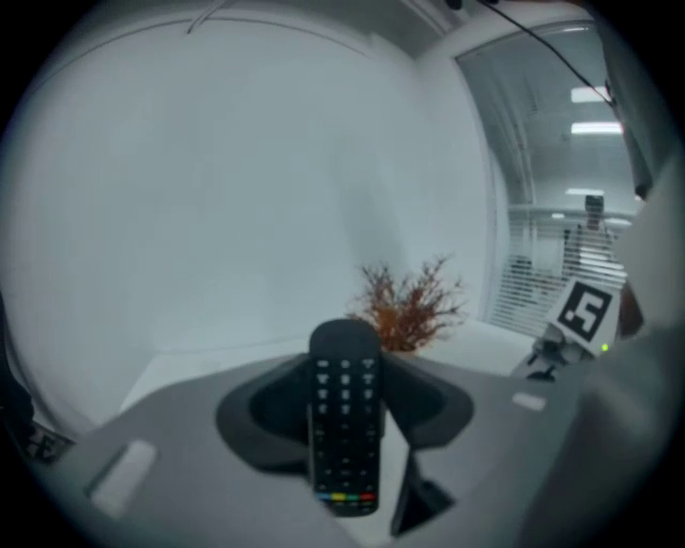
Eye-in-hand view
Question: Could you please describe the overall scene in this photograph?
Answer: A gripper holds a dark object with many buttons in front of a plain, pale wall. A reddish-brown, branching plant-like decoration stands behind it. To the right are a window with horizontal blinds and a black-and-white square marker.

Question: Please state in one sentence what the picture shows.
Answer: The picture shows a wide-angle view of a gripper holding a remote control in a pale-walled room.

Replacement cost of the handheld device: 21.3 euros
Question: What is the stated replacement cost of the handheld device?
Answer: 21.3 euros

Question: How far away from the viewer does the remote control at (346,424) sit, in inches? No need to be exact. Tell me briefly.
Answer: The remote control at (346,424) appears at a camera distance of 3 inches.

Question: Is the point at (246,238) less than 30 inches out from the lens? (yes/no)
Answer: yes

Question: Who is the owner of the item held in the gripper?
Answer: The photo cannot show that.

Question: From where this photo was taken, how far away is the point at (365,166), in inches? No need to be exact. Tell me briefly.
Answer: The point at (365,166) has a depth from the camera of 20 inches.

